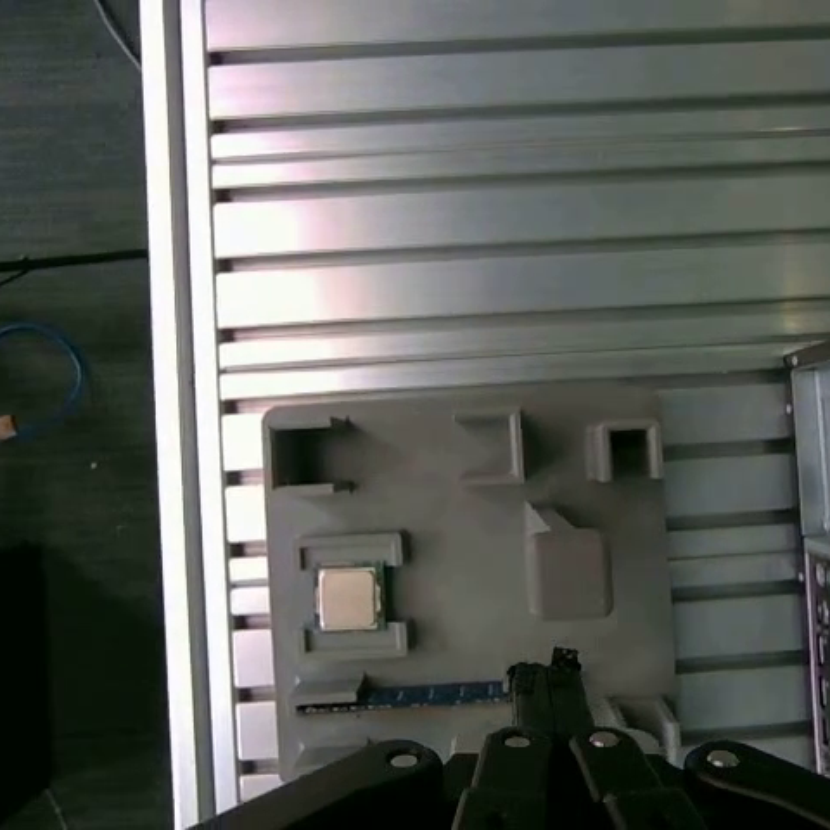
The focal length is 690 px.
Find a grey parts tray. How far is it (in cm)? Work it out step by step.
Pixel: (474, 531)
Endpoints: (272, 591), (664, 565)
Span in pixels = √((664 − 272)² + (591 − 565)²) = 393 px
Physical span ≈ 21.5 cm
Depth = focal length × physical span ÷ span in pixels = 690 × 21.5 ÷ 393 = 37.7 cm
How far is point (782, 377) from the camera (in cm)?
39.0
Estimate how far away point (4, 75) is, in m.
1.25
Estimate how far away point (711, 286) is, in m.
0.39
